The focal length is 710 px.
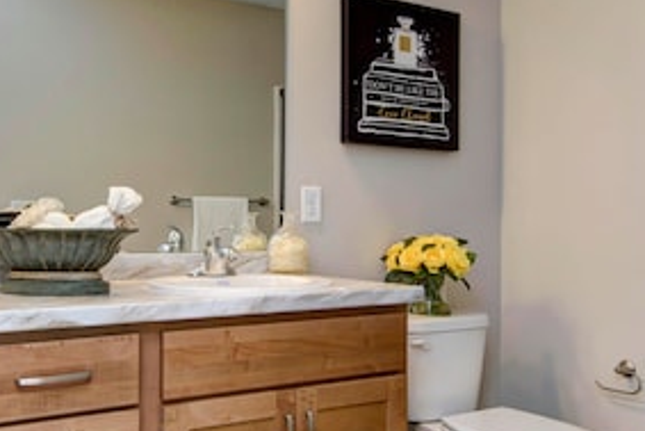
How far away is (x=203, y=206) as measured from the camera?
210 centimetres

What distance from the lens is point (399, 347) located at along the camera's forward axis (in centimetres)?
175

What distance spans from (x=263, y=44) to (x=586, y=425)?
1645mm

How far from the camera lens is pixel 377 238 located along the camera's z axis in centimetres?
241

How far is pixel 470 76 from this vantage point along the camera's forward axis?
270cm

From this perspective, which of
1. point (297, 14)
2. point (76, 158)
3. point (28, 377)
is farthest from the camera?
point (297, 14)

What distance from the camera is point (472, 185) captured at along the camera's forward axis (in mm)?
2685

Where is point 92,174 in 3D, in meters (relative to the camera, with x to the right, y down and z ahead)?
(-0.63, -0.11, 1.89)

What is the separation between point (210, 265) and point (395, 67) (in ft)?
3.13

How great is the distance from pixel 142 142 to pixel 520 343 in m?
1.57

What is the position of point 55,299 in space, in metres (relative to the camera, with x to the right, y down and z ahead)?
(-0.55, 0.17, 1.40)

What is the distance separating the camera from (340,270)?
2.33 meters

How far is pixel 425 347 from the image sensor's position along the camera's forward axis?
216 cm

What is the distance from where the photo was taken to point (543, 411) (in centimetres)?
256

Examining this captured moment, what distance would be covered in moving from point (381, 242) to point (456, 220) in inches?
14.3

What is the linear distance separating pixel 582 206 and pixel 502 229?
346mm

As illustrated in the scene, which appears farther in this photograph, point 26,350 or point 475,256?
point 475,256

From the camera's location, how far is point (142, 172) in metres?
1.98

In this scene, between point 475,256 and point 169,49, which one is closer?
point 169,49

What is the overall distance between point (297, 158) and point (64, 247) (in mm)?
932

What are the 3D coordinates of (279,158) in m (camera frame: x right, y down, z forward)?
(-0.14, -0.18, 2.22)

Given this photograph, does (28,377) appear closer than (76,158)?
Yes

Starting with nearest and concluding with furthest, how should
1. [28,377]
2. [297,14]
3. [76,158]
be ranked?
[28,377], [76,158], [297,14]
